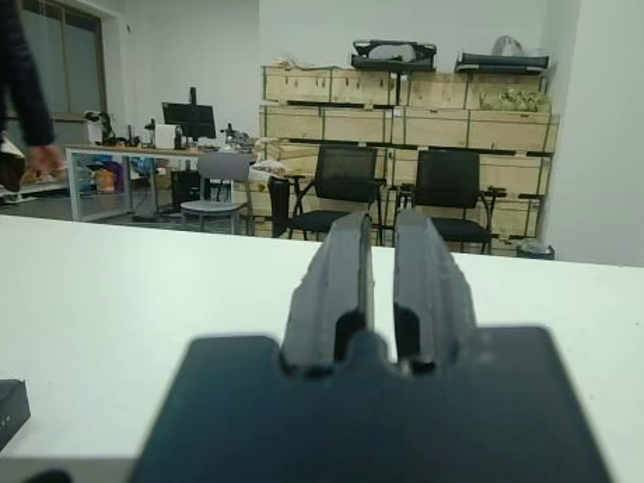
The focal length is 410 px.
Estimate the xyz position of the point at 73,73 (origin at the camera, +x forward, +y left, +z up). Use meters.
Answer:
(5.341, 2.919, 1.997)

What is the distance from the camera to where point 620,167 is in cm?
209.7

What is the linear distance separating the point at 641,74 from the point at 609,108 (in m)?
0.218

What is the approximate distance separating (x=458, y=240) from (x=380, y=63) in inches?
52.89

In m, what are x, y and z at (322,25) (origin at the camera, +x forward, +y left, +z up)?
(3.050, -0.008, 1.576)

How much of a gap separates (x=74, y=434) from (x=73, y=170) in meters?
4.136

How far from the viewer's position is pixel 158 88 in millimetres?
5498

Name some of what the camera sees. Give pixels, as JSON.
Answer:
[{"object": "dark sleeve", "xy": [23, 74]}]

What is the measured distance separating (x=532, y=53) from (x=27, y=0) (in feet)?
16.979

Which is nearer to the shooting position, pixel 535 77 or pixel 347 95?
pixel 535 77

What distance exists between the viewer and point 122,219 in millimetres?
3744

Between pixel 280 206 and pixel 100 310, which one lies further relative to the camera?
pixel 280 206

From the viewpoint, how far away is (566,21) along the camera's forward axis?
2197 millimetres

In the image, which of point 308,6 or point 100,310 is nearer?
point 100,310

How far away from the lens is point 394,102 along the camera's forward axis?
285.3 centimetres

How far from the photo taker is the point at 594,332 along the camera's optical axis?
37.3cm

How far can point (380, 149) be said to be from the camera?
9.659 feet

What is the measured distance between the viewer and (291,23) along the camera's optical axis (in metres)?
3.113
